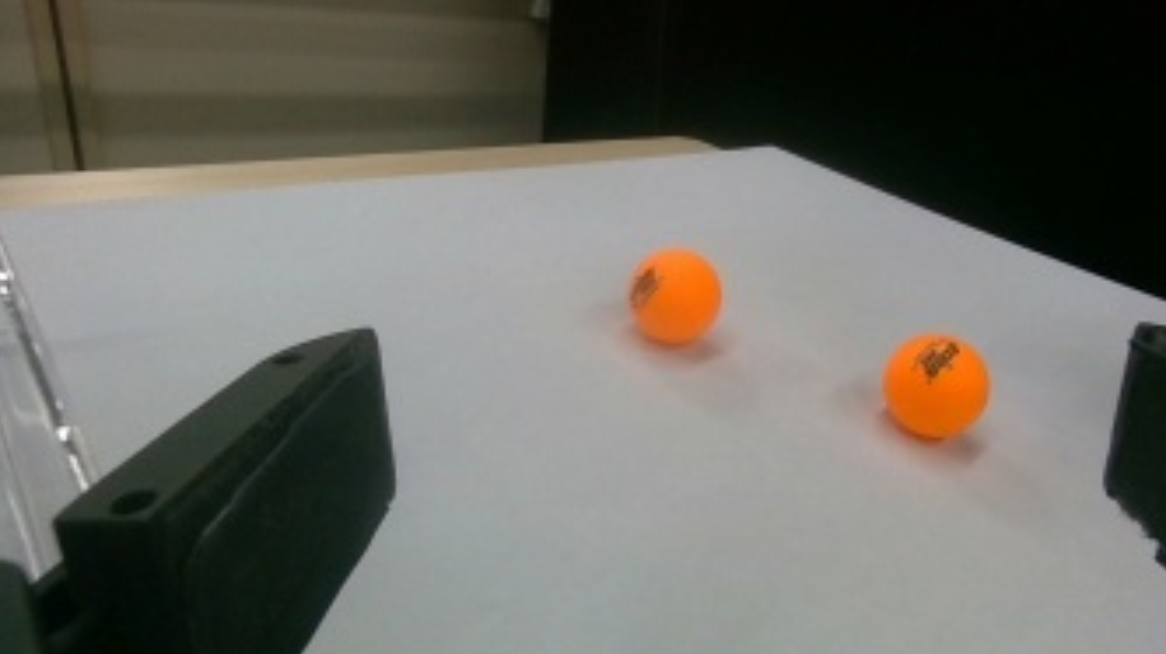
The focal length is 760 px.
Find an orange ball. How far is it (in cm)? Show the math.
Pixel: (936, 386)
Endpoints: (912, 432), (958, 341)
Span in pixels = sqrt((958 - 912)^2 + (432 - 341)^2) = 102 px
Actual span: about 3.8 cm
Distance = focal length * actual span / span in pixels = 760 * 3.8 / 102 = 28.3 cm
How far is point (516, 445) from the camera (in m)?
0.25
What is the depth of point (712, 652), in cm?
19.0
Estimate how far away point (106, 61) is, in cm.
121.6
